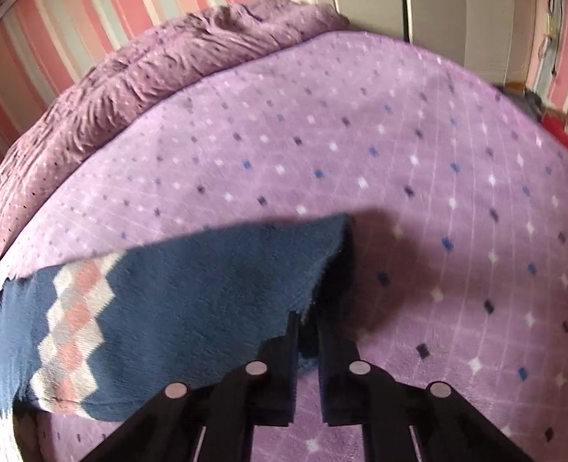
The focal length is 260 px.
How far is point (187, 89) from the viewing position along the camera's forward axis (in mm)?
469

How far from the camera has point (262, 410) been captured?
0.062 meters

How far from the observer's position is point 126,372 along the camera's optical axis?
15.1 centimetres

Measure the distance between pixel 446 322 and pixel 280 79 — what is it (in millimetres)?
379

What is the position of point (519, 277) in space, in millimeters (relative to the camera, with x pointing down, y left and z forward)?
(27, -152, 117)

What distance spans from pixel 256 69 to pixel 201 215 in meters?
0.347

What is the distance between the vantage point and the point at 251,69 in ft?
1.387

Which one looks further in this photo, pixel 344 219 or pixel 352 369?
pixel 344 219

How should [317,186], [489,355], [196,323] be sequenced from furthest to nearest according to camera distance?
[317,186]
[196,323]
[489,355]

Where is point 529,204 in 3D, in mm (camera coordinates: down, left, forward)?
(-26, -191, 138)

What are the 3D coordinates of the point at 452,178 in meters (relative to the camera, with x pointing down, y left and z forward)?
(-0.043, -0.130, 0.172)

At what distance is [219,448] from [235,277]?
0.130 m

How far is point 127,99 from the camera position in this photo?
1.465 feet

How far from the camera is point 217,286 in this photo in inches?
6.77

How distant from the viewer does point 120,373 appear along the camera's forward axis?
151 mm

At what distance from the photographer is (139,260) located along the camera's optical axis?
0.210 metres

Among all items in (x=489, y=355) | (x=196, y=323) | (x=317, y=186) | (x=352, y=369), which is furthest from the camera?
(x=317, y=186)

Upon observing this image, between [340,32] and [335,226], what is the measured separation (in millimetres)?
572

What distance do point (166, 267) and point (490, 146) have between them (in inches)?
11.88

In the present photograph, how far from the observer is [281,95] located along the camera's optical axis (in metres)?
0.313

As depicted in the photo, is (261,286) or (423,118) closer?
(261,286)

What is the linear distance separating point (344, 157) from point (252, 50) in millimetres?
421

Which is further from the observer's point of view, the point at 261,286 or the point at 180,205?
the point at 180,205
